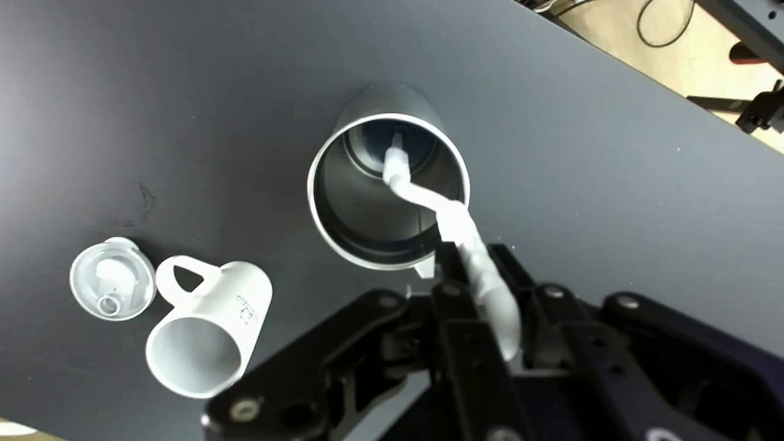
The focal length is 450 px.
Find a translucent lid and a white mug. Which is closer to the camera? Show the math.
Translucent lid: pixel (113, 273), depth ≈ 48.4 cm
White mug: pixel (203, 339), depth ≈ 43.9 cm
Compare the depths: 43.9 < 48.4
Closer to the camera: white mug
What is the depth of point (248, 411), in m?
0.082
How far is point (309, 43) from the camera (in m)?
0.421
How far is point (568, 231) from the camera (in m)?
0.486
